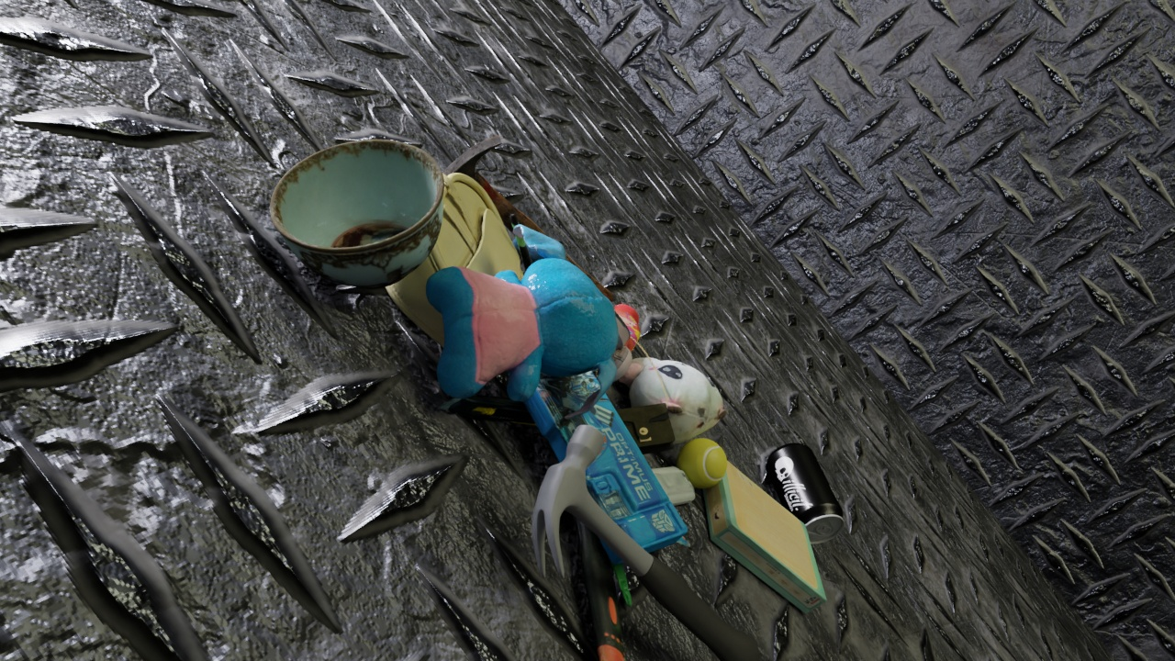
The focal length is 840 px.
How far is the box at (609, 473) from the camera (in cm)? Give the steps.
Opposite edges: (554, 378), (656, 551)
Real span ~ 21.1 cm
Apparent span = sqrt((656 - 554)**2 + (551 - 378)**2) = 201 px
Distance = focal length * real span / apparent span = 840 * 21.1 / 201 = 88.2 cm
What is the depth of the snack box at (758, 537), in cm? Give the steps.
Opposite edges: (704, 493), (825, 592)
Real span ~ 21.1 cm
Apparent span = sqrt((825 - 704)**2 + (592 - 493)**2) = 156 px
Distance = focal length * real span / apparent span = 840 * 21.1 / 156 = 113.6 cm
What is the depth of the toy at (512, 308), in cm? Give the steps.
Opposite edges: (429, 303), (614, 305)
Real span ~ 18.1 cm
Apparent span = sqrt((614 - 429)**2 + (305 - 303)**2) = 185 px
Distance = focal length * real span / apparent span = 840 * 18.1 / 185 = 82.2 cm
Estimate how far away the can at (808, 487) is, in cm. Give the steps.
Opposite edges: (778, 447), (825, 542)
Real span ~ 16.5 cm
Apparent span = sqrt((825 - 778)**2 + (542 - 447)**2) = 106 px
Distance = focal length * real span / apparent span = 840 * 16.5 / 106 = 130.8 cm
